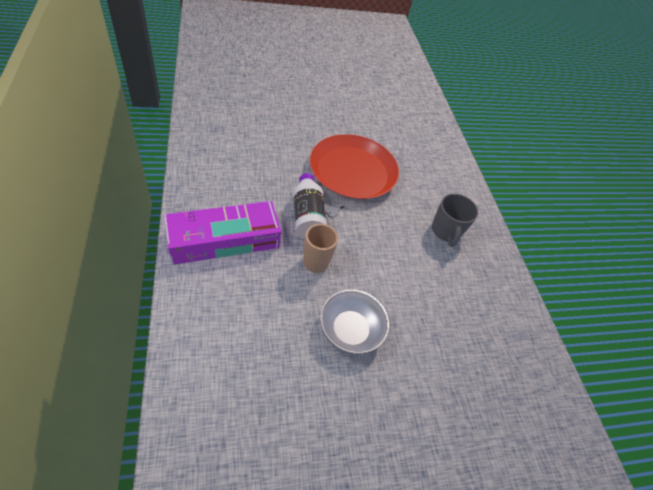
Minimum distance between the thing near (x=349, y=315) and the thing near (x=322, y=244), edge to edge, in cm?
5.8 cm.
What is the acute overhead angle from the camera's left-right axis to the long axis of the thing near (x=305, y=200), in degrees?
85 degrees.
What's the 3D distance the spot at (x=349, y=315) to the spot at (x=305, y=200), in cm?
22.4 cm.
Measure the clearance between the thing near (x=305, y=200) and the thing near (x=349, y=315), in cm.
12.8 cm.
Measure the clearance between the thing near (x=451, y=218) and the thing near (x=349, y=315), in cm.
20.0 cm.
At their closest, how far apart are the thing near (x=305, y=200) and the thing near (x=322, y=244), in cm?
2.4 cm.
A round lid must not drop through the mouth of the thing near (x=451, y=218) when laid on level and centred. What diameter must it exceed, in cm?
6.8 cm.
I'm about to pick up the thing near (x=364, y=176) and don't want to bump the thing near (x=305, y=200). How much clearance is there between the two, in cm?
1.0 cm.
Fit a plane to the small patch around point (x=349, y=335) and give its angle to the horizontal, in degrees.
0 degrees.
